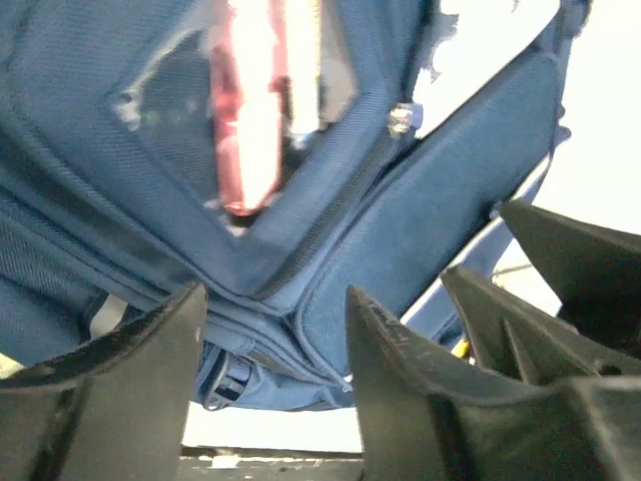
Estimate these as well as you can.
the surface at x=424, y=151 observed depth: 24 cm.
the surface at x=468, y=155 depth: 26 cm.
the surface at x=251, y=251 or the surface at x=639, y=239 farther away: The surface at x=639, y=239.
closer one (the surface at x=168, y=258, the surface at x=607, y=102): The surface at x=168, y=258.
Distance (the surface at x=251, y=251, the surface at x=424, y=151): 12 cm.
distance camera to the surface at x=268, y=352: 23 cm.
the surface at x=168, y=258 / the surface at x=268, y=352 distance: 11 cm.
